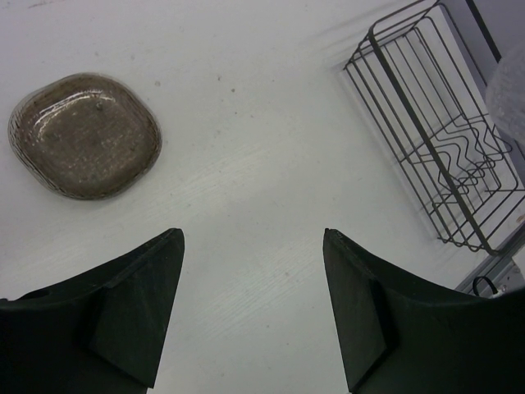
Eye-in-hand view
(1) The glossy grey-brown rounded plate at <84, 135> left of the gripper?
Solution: Yes
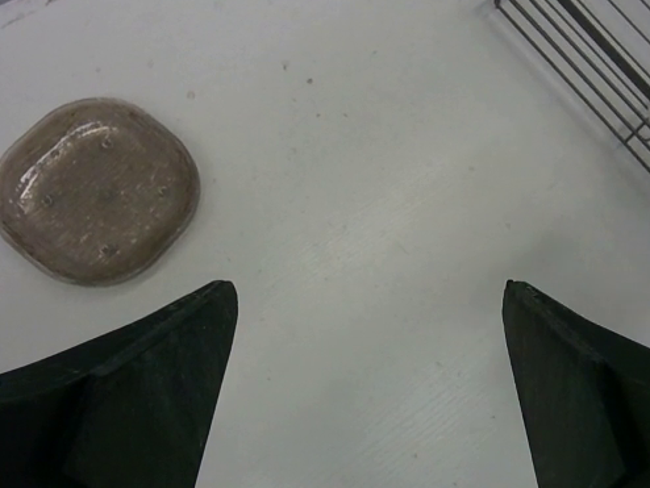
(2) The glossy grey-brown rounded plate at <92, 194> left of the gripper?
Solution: Yes
